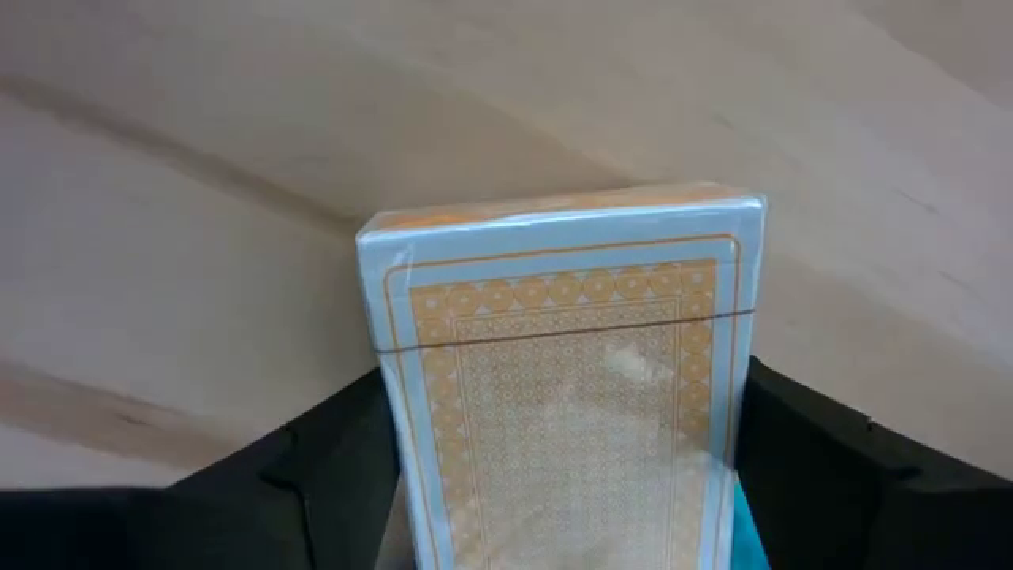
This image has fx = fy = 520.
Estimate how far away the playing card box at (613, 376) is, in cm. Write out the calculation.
Real span ≈ 6.1 cm
Opposite edges: (383, 376), (746, 376)
Apparent span = 746 - 383 = 363 px
Depth = focal length × real span / apparent span = 520 × 6.1 / 363 = 8.7 cm
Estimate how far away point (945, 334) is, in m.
0.12
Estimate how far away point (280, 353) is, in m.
0.11
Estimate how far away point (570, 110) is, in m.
0.09
